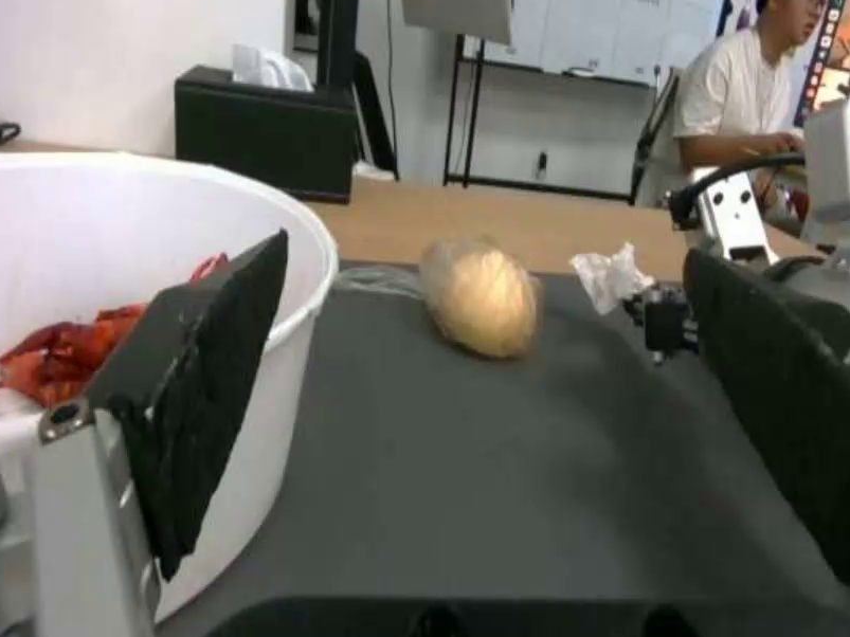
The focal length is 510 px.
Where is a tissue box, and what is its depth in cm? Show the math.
Position in the image: (287, 139)
Edge pixels: (176, 117), (354, 152)
Size in the image = √((354 − 176)² + (152 − 117)²) = 181 px
Physical size ≈ 20.1 cm
Distance = focal length × physical size / size in the image = 510 × 20.1 / 181 = 56.6 cm
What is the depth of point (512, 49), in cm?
282.0
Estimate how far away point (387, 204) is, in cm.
67.5
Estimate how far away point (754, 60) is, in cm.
198.2
